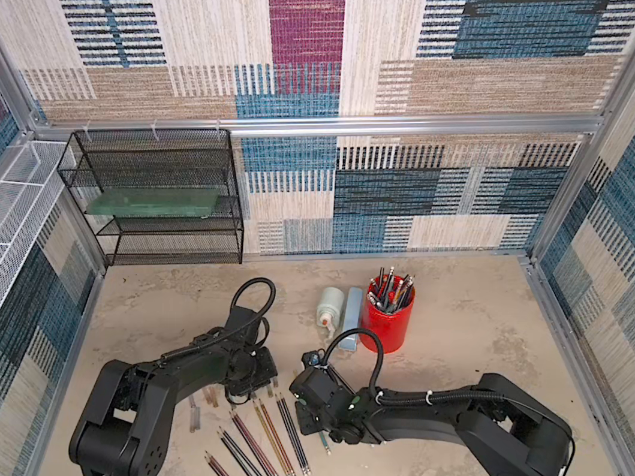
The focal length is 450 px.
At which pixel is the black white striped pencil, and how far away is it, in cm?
(227, 445), 90.3 cm
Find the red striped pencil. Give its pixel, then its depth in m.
(220, 468), 0.872 m
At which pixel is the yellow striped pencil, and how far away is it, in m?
(257, 407), 0.953 m
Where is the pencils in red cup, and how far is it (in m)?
(388, 292), 0.972 m
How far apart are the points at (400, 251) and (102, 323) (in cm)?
80.2
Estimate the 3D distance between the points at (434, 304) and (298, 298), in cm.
33.8
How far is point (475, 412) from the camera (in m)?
0.532
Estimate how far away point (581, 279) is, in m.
1.088
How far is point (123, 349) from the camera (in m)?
1.064
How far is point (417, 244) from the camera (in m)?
1.261
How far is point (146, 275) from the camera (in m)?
1.206
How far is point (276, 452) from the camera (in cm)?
89.3
